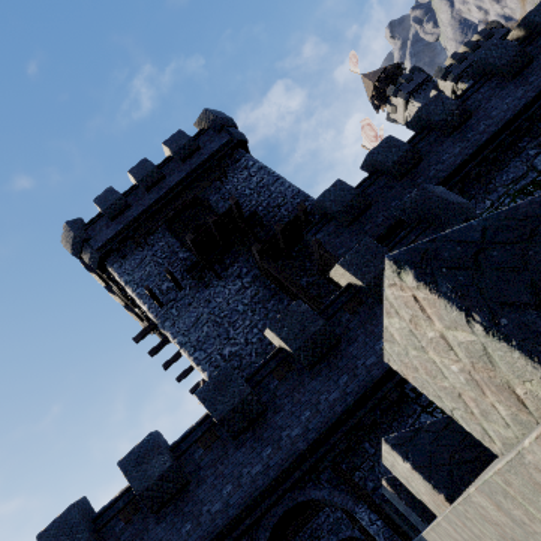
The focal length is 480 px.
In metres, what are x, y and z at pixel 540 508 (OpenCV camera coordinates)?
(1.26, 1.13, 2.28)

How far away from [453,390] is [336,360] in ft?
37.7

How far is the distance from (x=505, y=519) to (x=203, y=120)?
91.0ft

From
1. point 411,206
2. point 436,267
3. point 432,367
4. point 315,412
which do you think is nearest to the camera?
point 436,267

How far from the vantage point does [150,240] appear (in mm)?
24976

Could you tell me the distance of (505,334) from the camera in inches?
84.1

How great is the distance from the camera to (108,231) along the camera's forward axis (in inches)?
995

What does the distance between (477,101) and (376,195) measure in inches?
249

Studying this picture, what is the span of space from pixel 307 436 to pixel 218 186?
53.2 ft

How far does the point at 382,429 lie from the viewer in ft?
43.5

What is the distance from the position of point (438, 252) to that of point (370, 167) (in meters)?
20.1

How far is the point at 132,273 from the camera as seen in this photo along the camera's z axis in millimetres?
24047

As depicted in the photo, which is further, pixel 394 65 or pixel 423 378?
pixel 394 65

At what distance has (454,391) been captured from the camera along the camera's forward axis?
9.53ft

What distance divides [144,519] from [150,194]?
1767 centimetres

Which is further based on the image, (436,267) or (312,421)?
(312,421)

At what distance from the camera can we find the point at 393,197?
20441 millimetres

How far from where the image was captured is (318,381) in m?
14.0

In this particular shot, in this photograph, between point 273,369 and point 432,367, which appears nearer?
point 432,367

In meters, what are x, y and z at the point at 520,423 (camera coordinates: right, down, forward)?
(1.27, 0.79, 2.51)

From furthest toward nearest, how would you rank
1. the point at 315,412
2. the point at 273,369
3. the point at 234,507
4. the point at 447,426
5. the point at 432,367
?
the point at 273,369
the point at 315,412
the point at 234,507
the point at 447,426
the point at 432,367

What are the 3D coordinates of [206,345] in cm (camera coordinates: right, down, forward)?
(-293, 338, 2103)

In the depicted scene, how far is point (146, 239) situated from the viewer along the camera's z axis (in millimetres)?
24375
